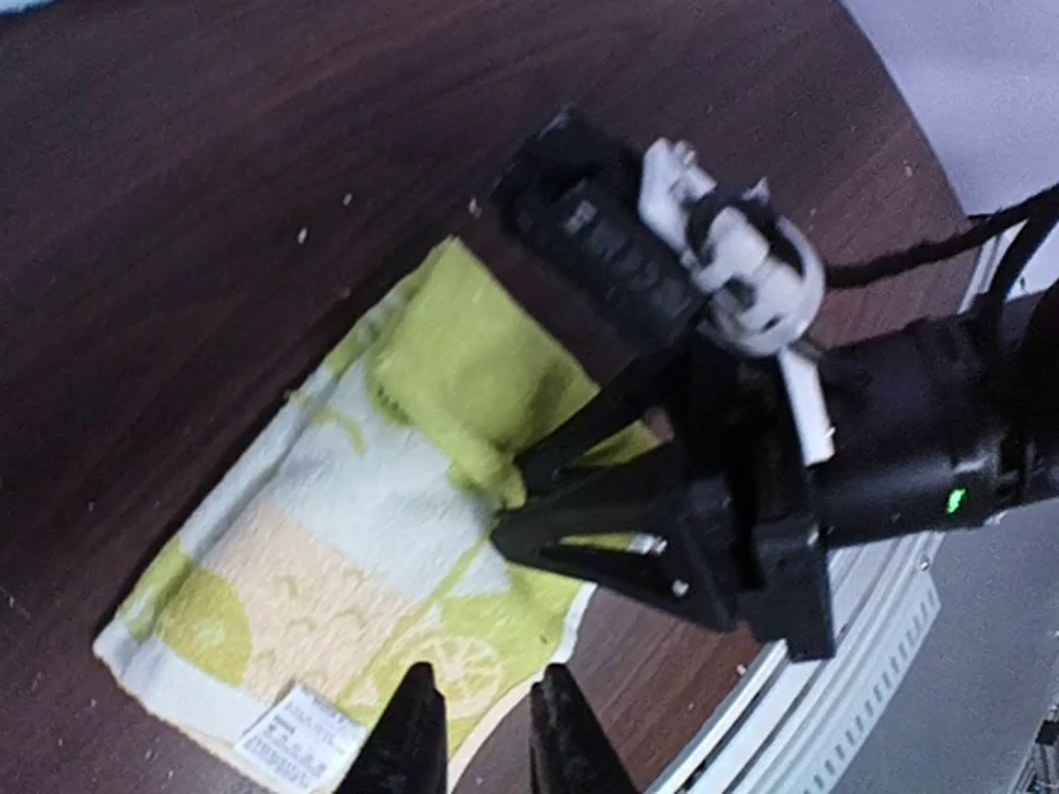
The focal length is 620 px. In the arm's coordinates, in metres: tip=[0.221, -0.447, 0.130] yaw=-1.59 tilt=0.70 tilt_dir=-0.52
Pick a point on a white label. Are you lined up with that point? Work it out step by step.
White label: pixel (303, 742)
Going straight down, the gripper lands at: (364, 585)
Gap right in the image ~ -0.022 m
Gap up in the image ~ -0.056 m
Image right, in the arm's axes = (cos(yaw), sin(yaw)) = (cos(-1.59), sin(-1.59)) = (-0.019, -1.000)
Image up, in the arm's axes = (-sin(yaw), cos(yaw)) = (1.000, -0.019)
Move = gap right * image right + gap up * image up = -0.022 * (-0.019, -1.000) + (-0.056) * (1.000, -0.019) = (-0.056, 0.023) m
Target = tip + move = (0.221, -0.447) + (-0.056, 0.023) = (0.165, -0.424) m
Distance to move = sqrt((-0.056)**2 + 0.023**2) = 0.061 m
Lined up (within 0.02 m)? 0.061 >= 0.02, so no
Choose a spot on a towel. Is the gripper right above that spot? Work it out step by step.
Towel: pixel (336, 563)
Going straight down, the gripper lands at: (364, 585)
Gap right in the image ~ -0.009 m
Gap up in the image ~ 0.007 m
Image right, in the arm's axes = (cos(yaw), sin(yaw)) = (cos(-1.59), sin(-1.59)) = (-0.019, -1.000)
Image up, in the arm's axes = (-sin(yaw), cos(yaw)) = (1.000, -0.019)
Move = gap right * image right + gap up * image up = -0.009 * (-0.019, -1.000) + 0.007 * (1.000, -0.019) = (0.007, 0.009) m
Target = tip + move = (0.221, -0.447) + (0.007, 0.009) = (0.228, -0.438) m
Distance to move = sqrt(0.007**2 + 0.009**2) = 0.011 m
Lined up (within 0.02 m)? 0.011 < 0.02, so yes
